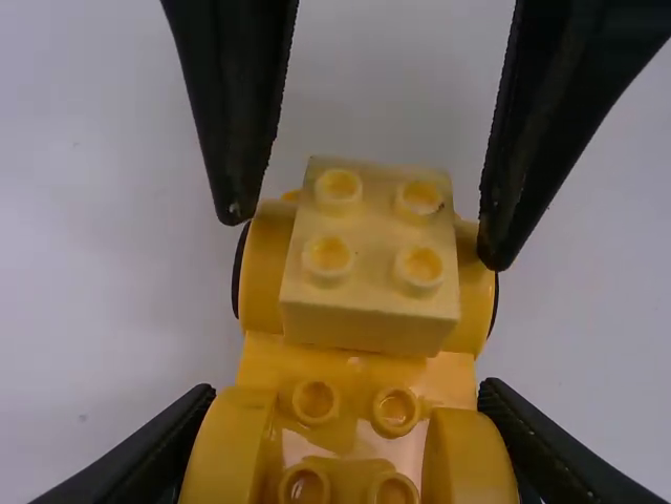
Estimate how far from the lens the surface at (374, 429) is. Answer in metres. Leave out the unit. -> 0.083
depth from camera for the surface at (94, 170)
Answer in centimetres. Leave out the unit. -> 13.0
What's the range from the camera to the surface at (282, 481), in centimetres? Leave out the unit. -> 7.3
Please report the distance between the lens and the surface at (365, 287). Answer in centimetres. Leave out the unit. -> 7.5
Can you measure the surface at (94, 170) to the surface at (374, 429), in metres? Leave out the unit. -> 0.117
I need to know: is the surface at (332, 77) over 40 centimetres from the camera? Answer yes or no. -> No
